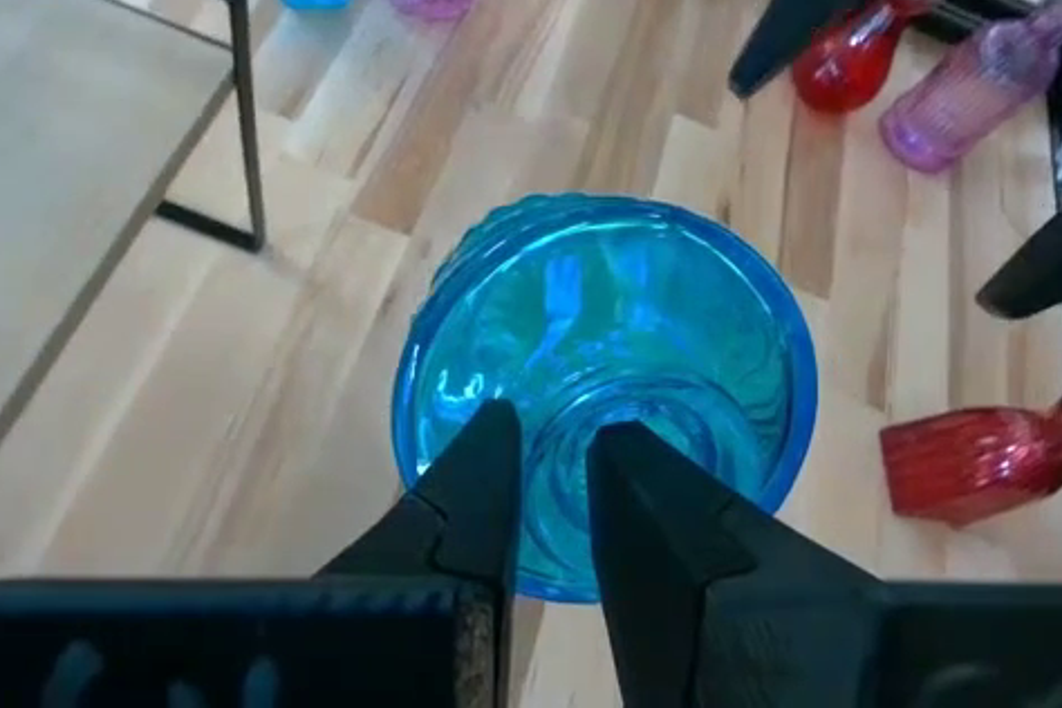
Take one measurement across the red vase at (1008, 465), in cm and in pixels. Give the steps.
Physical size ~ 5.2 cm
Endpoints: (995, 409), (1018, 505)
Apparent size = sqrt((1018 - 995)**2 + (505 - 409)**2) = 99 px
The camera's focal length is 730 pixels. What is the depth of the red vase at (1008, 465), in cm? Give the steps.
Depth = focal length * physical size / apparent size = 730 * 5.2 / 99 = 38.3 cm
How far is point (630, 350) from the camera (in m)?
0.107
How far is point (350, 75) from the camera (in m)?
0.461
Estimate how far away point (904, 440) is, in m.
0.419
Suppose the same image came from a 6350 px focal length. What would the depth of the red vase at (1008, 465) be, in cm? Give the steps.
Depth = focal length * physical size / apparent size = 6350 * 5.2 / 99 = 333.5 cm
